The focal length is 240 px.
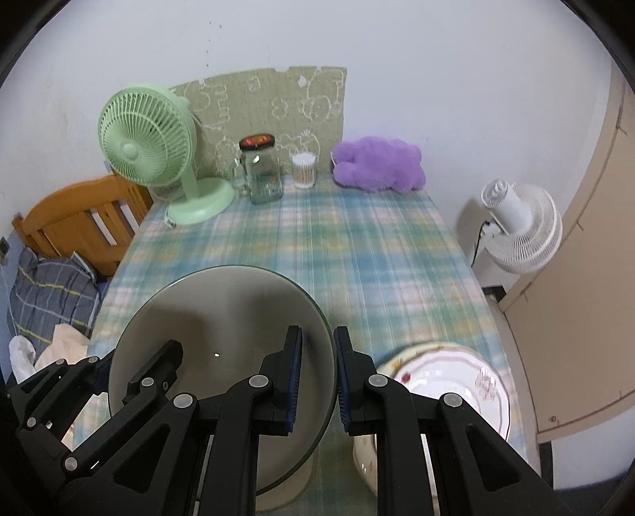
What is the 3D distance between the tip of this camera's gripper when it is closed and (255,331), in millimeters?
42

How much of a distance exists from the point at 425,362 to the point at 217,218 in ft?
1.51

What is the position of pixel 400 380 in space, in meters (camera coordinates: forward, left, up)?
(0.235, -0.091, -0.117)

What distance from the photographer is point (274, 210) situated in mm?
495

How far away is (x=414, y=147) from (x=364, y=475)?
63.7 centimetres

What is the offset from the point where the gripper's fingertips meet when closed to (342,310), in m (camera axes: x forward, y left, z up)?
(0.219, -0.038, -0.020)

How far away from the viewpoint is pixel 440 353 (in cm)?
24.9

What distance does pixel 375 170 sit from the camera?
50.4cm

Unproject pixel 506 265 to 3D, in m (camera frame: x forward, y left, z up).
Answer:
(0.539, -0.540, 0.018)

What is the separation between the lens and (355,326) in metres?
0.33

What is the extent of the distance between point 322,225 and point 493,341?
14.68 inches

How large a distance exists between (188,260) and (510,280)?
150.1 cm

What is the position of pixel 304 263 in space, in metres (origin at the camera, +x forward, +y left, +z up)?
(0.403, 0.019, 0.014)

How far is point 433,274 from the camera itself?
0.39 meters

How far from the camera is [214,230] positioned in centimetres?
45.9

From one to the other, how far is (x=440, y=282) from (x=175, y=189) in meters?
0.68

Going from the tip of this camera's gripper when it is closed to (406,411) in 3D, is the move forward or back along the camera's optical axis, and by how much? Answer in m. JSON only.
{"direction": "back", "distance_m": 0.067}

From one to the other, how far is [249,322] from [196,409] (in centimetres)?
8.3

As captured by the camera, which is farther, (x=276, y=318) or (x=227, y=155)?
(x=227, y=155)

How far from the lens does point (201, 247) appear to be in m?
0.43

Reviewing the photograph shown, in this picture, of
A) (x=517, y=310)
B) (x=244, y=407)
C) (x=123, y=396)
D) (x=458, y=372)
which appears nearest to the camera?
(x=244, y=407)

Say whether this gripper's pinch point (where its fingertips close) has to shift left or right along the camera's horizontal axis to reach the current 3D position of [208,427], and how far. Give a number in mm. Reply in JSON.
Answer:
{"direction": "left", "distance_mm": 37}

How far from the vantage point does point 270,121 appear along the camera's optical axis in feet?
1.59

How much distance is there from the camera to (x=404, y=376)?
0.778 ft

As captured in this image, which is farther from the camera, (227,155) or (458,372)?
(227,155)

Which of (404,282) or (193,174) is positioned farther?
(193,174)

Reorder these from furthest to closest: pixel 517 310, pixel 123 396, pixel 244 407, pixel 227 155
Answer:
1. pixel 517 310
2. pixel 227 155
3. pixel 123 396
4. pixel 244 407
